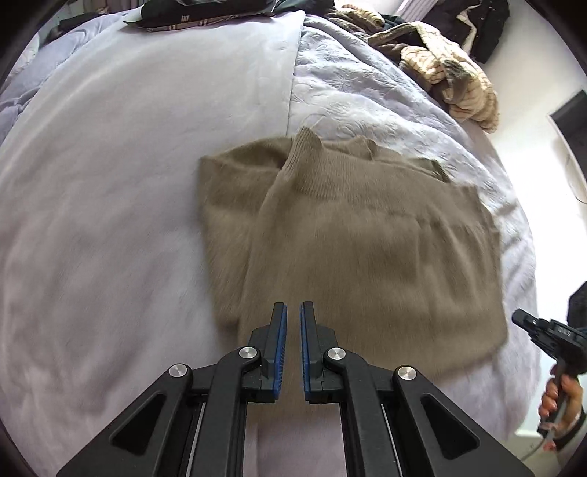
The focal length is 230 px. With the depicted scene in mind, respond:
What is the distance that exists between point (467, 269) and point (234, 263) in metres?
0.30

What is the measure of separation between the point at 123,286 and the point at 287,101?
288 millimetres

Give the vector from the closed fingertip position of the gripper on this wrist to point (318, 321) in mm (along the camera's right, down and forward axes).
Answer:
(20, 24, 47)

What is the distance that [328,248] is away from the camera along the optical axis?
7.88 inches

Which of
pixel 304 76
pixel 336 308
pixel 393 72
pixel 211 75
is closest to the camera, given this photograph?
pixel 336 308

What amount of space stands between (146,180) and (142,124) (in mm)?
79

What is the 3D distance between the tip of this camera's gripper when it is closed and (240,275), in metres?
0.06

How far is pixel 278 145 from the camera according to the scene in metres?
0.22

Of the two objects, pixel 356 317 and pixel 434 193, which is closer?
pixel 356 317

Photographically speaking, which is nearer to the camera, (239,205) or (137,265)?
(137,265)

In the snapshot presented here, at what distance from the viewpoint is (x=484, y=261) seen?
27.0 centimetres

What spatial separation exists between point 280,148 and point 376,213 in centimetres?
12.1

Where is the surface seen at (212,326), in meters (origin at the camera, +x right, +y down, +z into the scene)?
(-0.063, 0.060, 0.159)

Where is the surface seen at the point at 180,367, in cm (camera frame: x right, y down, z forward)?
(-3.8, 4.0, 6.2)

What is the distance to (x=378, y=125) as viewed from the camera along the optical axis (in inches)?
11.00

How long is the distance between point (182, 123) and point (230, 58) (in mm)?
163

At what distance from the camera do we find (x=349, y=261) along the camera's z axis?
201 mm

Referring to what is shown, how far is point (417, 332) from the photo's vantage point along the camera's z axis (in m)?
0.20

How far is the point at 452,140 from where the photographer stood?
32.6 cm

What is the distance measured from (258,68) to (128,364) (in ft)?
1.29

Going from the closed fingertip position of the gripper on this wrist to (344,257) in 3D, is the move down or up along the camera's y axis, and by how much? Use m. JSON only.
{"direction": "up", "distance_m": 0.027}

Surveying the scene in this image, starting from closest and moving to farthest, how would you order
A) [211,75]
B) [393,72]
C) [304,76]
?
[211,75] → [304,76] → [393,72]

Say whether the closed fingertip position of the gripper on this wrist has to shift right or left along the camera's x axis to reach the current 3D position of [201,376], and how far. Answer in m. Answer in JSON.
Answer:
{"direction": "left", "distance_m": 0.031}

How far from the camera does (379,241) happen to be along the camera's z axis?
21.5 centimetres

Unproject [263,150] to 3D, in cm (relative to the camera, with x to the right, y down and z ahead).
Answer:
(-3.2, -10.2, 21.8)

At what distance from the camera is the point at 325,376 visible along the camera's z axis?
0.07m

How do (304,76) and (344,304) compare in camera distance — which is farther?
(304,76)
